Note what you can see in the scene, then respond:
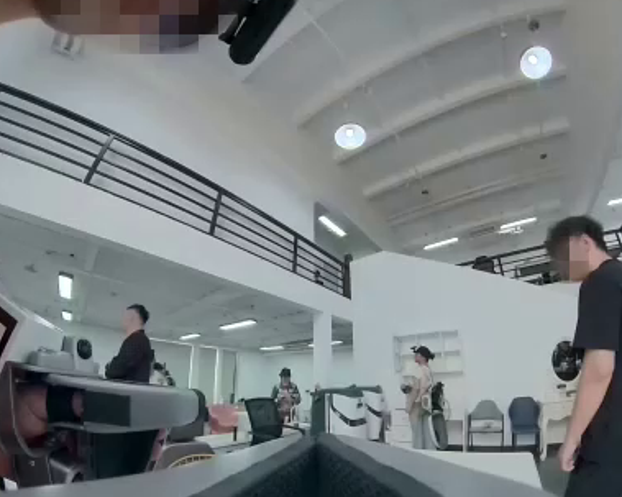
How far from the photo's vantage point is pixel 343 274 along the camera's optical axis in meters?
5.043

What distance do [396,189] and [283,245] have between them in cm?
347.9

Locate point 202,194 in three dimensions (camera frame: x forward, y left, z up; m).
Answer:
(3.064, 1.357, 0.722)

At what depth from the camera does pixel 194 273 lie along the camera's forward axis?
2.728 m

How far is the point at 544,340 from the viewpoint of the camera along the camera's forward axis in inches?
99.70

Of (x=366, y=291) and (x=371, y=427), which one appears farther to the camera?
(x=366, y=291)

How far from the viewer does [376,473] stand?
57 mm

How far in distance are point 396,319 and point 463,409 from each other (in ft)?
5.934

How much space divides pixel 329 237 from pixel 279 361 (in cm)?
324.4

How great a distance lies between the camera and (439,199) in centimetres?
602.2

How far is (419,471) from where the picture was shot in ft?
0.174

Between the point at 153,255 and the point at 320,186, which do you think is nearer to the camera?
the point at 153,255

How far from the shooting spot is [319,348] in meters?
3.921

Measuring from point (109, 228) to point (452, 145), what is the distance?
19.601ft

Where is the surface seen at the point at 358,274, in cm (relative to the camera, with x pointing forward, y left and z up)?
(477.8, -93.6, -49.8)

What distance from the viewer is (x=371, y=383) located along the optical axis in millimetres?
3561

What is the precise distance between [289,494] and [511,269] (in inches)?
222.77

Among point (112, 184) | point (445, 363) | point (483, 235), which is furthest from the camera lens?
point (483, 235)

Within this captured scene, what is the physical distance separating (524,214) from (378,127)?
13.520ft

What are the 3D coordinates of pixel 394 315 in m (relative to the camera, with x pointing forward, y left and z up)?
(3.944, -1.440, -1.110)

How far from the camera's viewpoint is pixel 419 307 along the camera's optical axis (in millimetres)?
3787

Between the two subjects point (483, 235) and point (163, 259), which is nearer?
point (163, 259)

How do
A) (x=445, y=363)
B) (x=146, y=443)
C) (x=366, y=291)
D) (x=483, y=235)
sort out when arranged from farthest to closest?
(x=483, y=235) > (x=366, y=291) > (x=445, y=363) > (x=146, y=443)
